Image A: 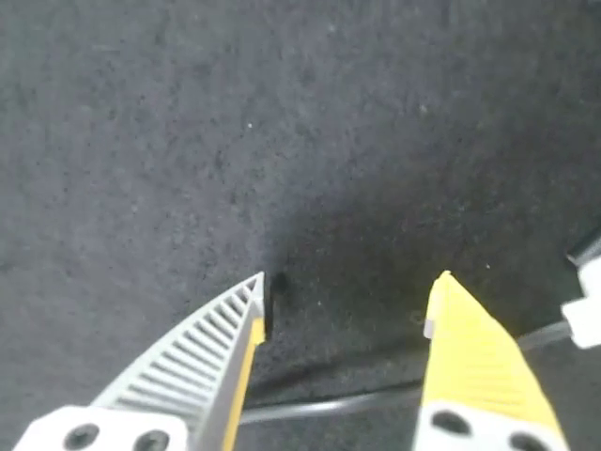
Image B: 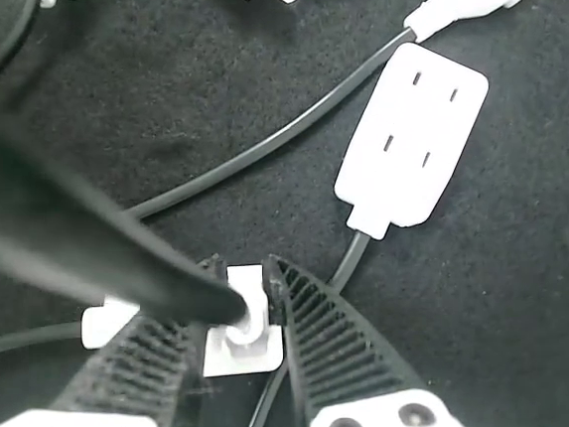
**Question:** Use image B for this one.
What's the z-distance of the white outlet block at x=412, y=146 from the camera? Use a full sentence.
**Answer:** The white outlet block at x=412, y=146 has a depth from the camera of 13.0 cm.

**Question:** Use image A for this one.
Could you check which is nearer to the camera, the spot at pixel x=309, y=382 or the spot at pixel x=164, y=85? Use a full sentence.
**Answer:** For the spot at pixel x=309, y=382 versus the spot at pixel x=164, y=85, closer to the camera is the spot at pixel x=164, y=85.

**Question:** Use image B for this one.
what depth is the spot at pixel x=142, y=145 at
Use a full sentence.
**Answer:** The spot at pixel x=142, y=145 is at a depth of 14.4 cm.

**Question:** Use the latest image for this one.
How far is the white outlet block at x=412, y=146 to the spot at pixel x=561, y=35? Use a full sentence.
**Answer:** The Euclidean distance from the white outlet block at x=412, y=146 to the spot at pixel x=561, y=35 measures 7.6 cm.

